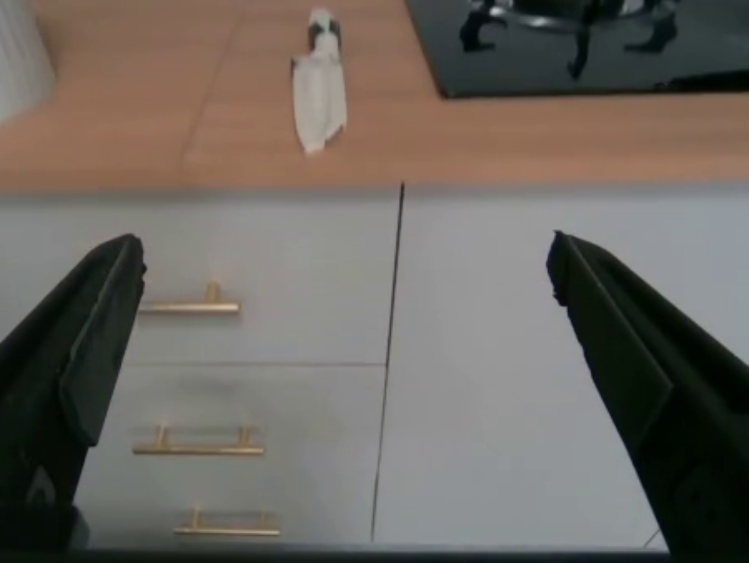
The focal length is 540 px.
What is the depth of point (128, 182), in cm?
37.5
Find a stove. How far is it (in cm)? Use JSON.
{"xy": [528, 67], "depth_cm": 46.5}
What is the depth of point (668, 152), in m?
0.365
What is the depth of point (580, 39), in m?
0.505
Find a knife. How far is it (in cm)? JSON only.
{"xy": [318, 94], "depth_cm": 41.8}
